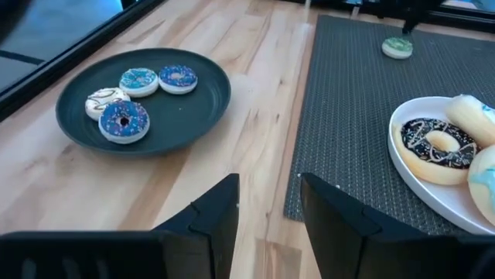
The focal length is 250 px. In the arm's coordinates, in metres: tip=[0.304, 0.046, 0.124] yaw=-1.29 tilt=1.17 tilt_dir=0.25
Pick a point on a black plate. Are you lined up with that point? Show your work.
Black plate: at (184, 115)
Where the gripper would land, going straight down: below the image
Error right in the image ≈ -0.082 m
Error up in the image ≈ 0.177 m
Image right, in the arm's axes = (cos(yaw), sin(yaw)) = (cos(-1.29), sin(-1.29)) = (0.277, -0.961)
Image up, in the arm's axes = (-sin(yaw), cos(yaw)) = (0.961, 0.277)
Move = error right * image right + error up * image up = -0.082 * (0.277, -0.961) + 0.177 * (0.961, 0.277) = (0.147, 0.128) m
Goal = tip + move = (0.304, 0.046) + (0.147, 0.128) = (0.451, 0.174) m
Length of the move = sqrt(0.147^2 + 0.128^2) = 0.195 m
Lined up (within 0.02 m)? 0.195 >= 0.02, so no
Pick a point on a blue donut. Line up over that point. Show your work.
Blue donut: at (178, 76)
Where the gripper would land, going straight down: below the image
Error right in the image ≈ -0.098 m
Error up in the image ≈ 0.230 m
Image right, in the arm's axes = (cos(yaw), sin(yaw)) = (cos(-1.29), sin(-1.29)) = (0.277, -0.961)
Image up, in the arm's axes = (-sin(yaw), cos(yaw)) = (0.961, 0.277)
Move = error right * image right + error up * image up = -0.098 * (0.277, -0.961) + 0.230 * (0.961, 0.277) = (0.194, 0.158) m
Goal = tip + move = (0.304, 0.046) + (0.194, 0.158) = (0.498, 0.204) m
Length of the move = sqrt(0.194^2 + 0.158^2) = 0.250 m
Lined up already (within 0.02 m)? 0.250 >= 0.02, so no
